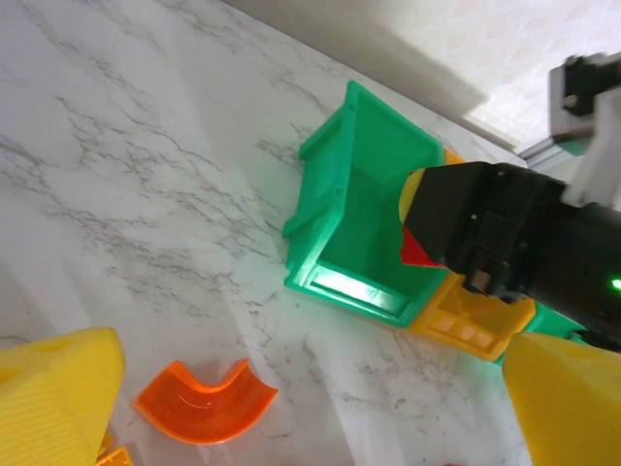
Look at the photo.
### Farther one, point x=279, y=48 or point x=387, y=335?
point x=279, y=48

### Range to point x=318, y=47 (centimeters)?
48.6 centimeters

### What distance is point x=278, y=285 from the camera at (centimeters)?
30.4 centimeters

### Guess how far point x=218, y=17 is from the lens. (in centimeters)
38.1 centimeters

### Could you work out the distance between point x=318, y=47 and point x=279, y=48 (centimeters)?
8.9 centimeters

